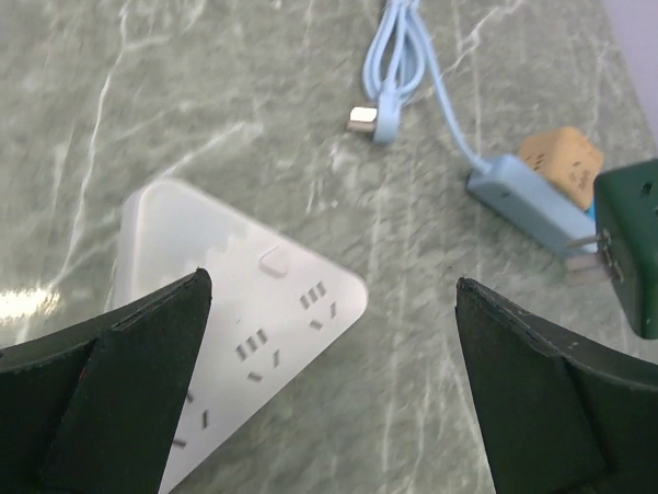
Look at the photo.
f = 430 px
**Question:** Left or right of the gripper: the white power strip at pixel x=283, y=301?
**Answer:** Left

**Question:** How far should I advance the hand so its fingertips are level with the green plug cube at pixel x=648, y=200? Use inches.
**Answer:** Around 1.2 in

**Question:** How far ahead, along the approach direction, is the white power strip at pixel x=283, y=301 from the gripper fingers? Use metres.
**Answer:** Around 0.027 m

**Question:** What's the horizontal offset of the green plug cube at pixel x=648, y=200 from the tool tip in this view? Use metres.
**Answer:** Right by 0.119 m

